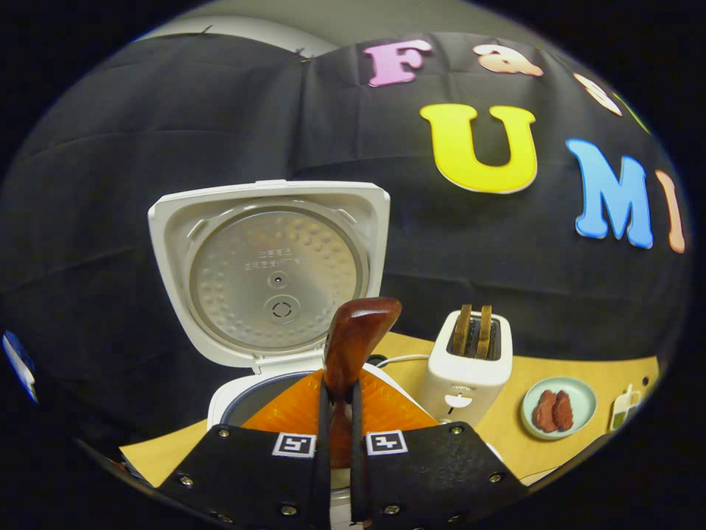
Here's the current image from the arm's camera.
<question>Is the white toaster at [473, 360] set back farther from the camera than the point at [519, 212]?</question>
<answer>no</answer>
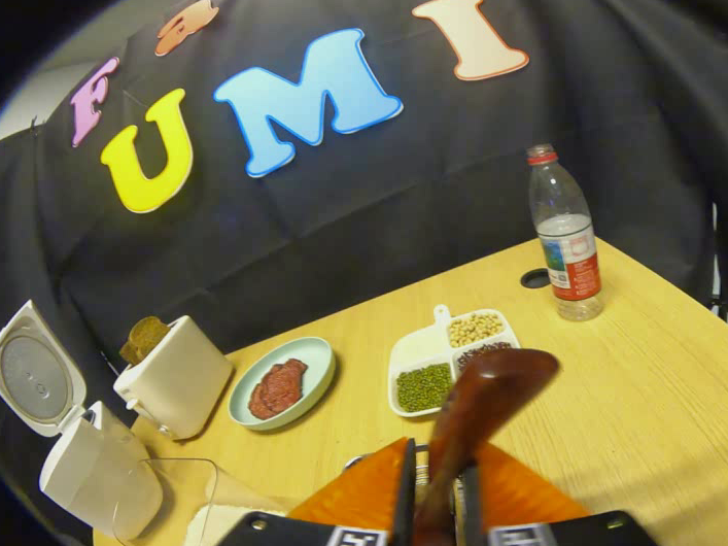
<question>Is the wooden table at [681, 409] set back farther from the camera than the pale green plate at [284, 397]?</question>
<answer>no</answer>
